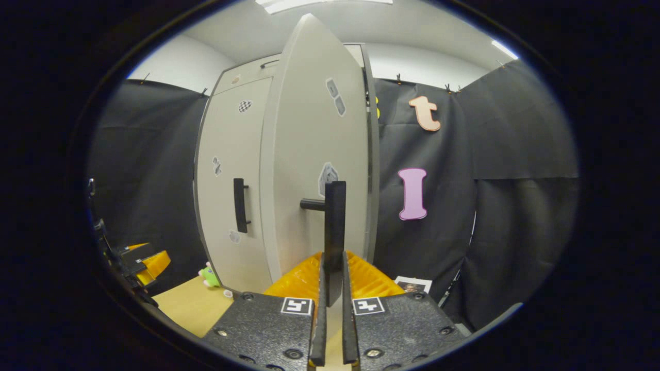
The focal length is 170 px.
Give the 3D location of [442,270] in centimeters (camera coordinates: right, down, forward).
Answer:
(63.8, 52.4, 67.5)

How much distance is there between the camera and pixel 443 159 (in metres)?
0.665

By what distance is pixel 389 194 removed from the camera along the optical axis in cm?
71.8

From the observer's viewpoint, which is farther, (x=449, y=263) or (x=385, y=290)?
(x=449, y=263)

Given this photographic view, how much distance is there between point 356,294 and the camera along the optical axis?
76mm

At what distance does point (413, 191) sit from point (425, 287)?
0.477m

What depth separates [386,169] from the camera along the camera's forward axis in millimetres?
722

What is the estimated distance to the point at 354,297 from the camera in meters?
0.074

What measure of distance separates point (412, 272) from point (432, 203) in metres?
0.428

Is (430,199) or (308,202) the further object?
(430,199)

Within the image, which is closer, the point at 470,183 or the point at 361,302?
the point at 361,302

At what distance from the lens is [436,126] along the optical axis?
26.34 inches

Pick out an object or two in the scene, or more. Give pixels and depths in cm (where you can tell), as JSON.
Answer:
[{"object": "card", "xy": [412, 285], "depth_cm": 42.9}, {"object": "green toy", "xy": [209, 275]}]

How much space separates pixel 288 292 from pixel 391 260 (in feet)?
2.607

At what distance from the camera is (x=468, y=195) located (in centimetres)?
64.4

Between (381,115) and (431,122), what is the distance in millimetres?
277

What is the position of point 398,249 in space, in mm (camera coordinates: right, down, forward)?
(331, 333, 710)

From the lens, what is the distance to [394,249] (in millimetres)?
714
